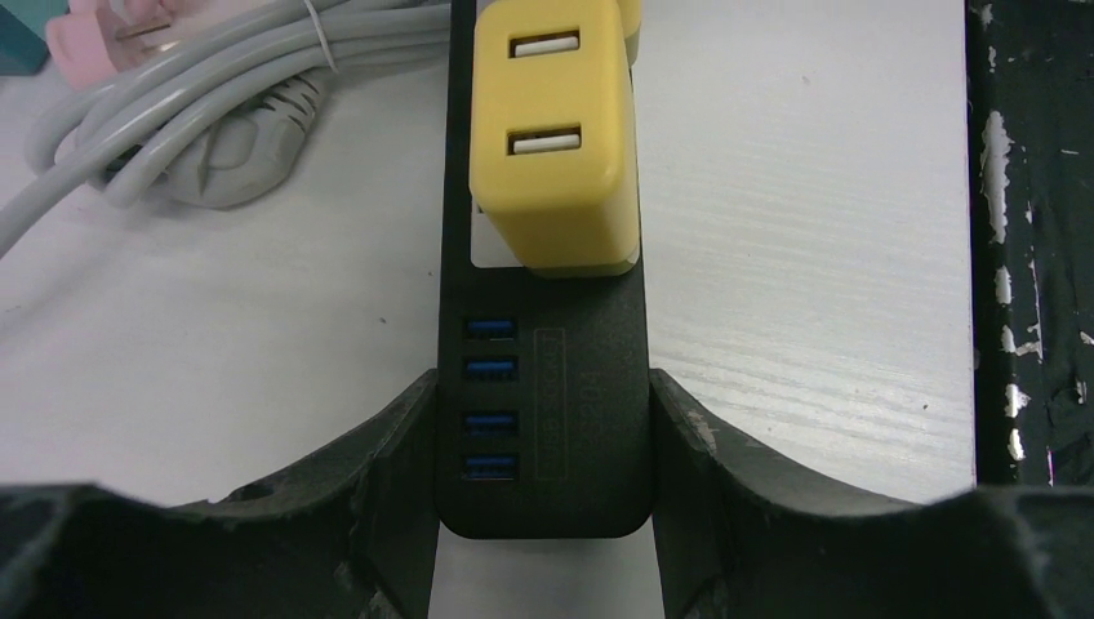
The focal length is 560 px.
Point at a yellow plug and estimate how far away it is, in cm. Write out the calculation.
Pixel: (552, 102)
Endpoints: (471, 138), (634, 138)
Size in pixels = 634 - 471 = 163 px
Real size ≈ 2.7 cm
Distance from the camera = focal length × real size / size in pixels = 560 × 2.7 / 163 = 9.3 cm
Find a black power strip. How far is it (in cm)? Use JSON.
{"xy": [545, 445], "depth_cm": 12.2}
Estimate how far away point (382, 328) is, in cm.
17.2
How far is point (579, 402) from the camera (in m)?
0.123
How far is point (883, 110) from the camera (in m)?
0.184
